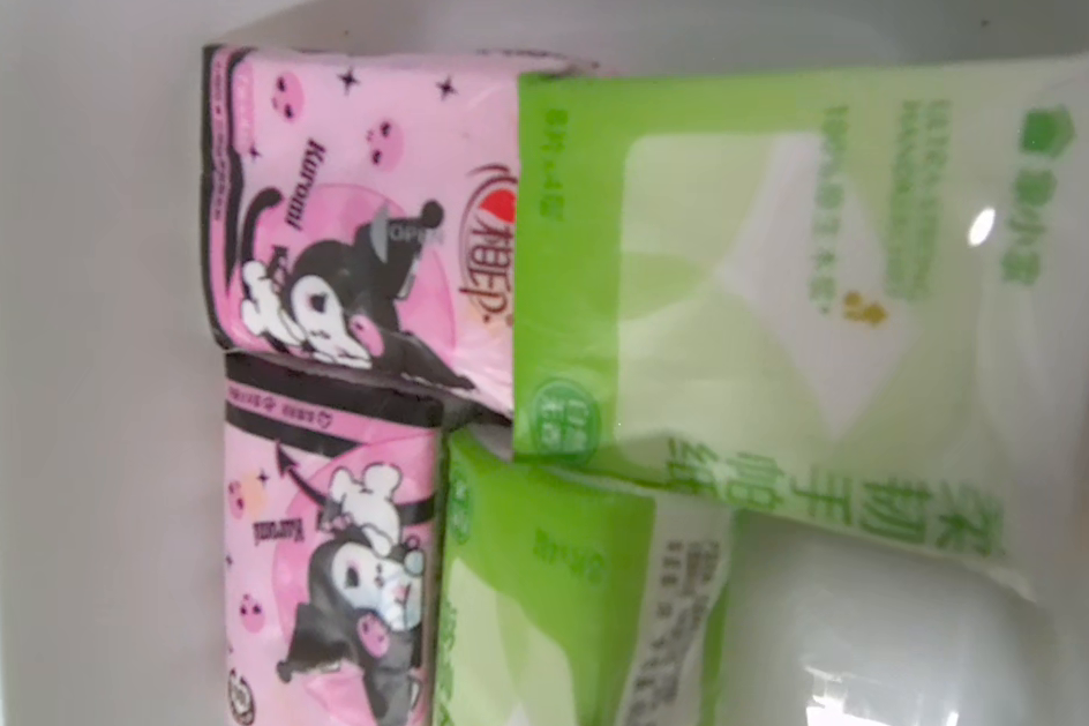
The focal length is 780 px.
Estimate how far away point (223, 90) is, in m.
0.129
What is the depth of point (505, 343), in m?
0.112
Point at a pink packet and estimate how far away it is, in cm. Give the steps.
Location: (362, 158)
Opposite edges: (332, 367), (391, 57)
Apparent span = sqrt((391 - 332)^2 + (367 - 57)^2) = 316 px
Physical span ≈ 4.7 cm
Depth = focal length * physical span / apparent span = 780 * 4.7 / 316 = 11.6 cm
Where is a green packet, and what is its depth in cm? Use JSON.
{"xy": [817, 263], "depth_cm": 9.0}
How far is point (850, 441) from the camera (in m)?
0.090
